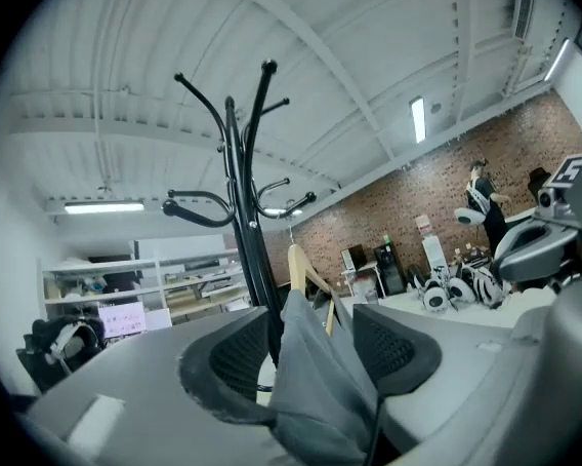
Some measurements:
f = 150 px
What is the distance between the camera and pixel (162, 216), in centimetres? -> It's roughly 240.5cm from the lens.
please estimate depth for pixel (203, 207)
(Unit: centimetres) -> 277.6cm from the camera.
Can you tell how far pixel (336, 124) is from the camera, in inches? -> 71.4in or so.
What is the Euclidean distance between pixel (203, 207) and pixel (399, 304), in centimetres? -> Around 391.1cm.
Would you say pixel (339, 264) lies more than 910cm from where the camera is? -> Nope
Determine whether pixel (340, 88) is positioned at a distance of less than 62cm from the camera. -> Nope
